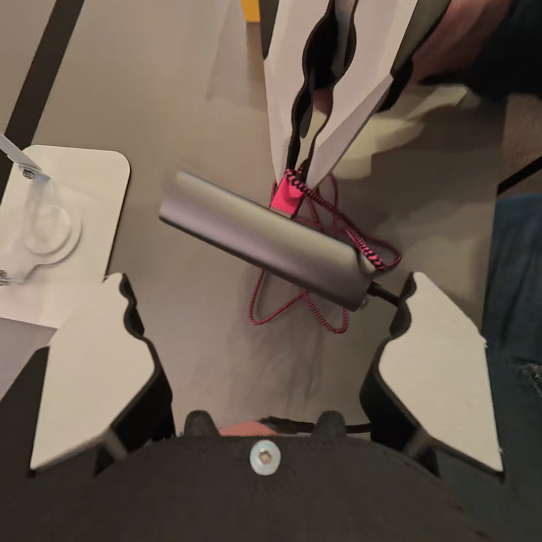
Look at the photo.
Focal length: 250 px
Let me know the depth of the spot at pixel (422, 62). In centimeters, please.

18.7

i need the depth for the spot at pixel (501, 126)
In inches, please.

11.1

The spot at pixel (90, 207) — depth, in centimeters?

31.4

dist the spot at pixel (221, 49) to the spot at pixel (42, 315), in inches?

15.8

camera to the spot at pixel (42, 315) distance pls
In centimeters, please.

29.4

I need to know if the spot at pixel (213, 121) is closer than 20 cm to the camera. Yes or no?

No.

